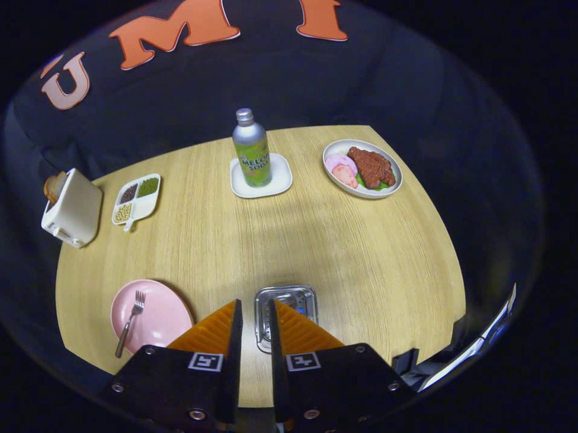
Of the white coaster seen at (279,183) and the pink plate seen at (155,316), which is a longer way from the camera? Reply in plain English. -> As for the white coaster seen at (279,183) and the pink plate seen at (155,316), the farther away is the white coaster.
whats closer to the camera the surface at (183,231) or the green soda bottle seen at (251,149)
Reply in plain English. -> Between the surface at (183,231) and the green soda bottle seen at (251,149), the one more in the foreground is the green soda bottle seen at (251,149).
what is distance of the surface at (146,177) to the camera
Reply in plain English. -> The surface at (146,177) is at a depth of 17.5 inches.
